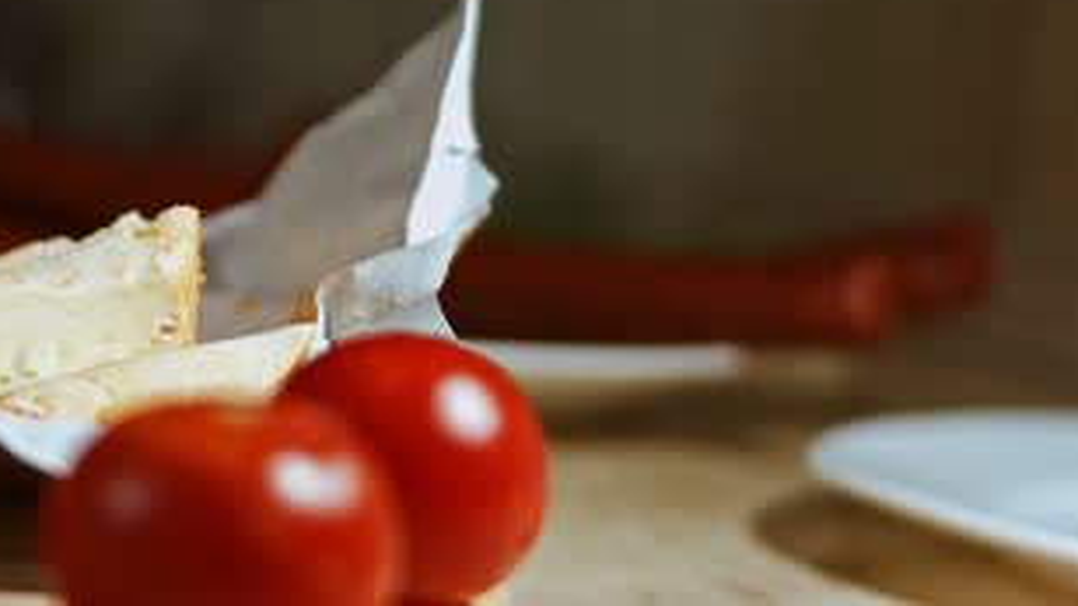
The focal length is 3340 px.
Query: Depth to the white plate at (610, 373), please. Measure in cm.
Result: Roughly 68.2 cm from the viewpoint.
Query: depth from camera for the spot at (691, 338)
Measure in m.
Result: 0.708 m from the camera.
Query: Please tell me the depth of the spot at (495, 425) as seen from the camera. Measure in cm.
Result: The spot at (495, 425) sits about 49.7 cm away.
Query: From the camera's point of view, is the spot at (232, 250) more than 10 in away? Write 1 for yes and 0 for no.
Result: 1
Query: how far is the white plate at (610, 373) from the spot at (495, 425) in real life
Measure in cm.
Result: It comes to 19.0 cm.
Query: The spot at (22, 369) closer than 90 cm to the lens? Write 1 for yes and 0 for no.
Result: 1
